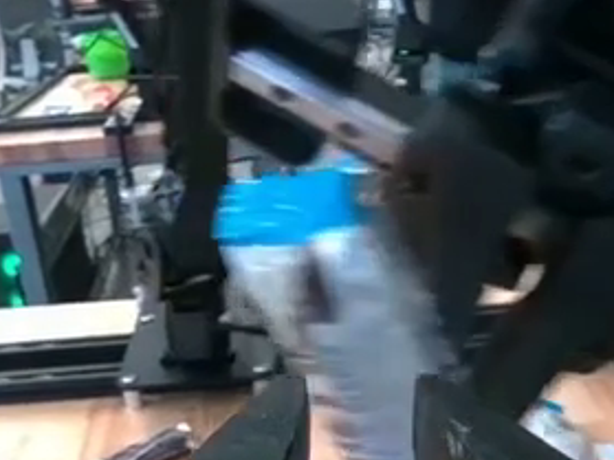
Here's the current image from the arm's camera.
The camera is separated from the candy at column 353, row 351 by 12.1cm.
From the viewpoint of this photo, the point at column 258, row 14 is 16.3cm away.
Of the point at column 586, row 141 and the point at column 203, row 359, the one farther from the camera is the point at column 203, row 359.
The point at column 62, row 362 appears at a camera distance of 63.5cm.
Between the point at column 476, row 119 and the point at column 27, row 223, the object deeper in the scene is the point at column 27, row 223.
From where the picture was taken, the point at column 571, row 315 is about 15.3cm away.
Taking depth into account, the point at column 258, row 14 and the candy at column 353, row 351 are 8.3cm apart.
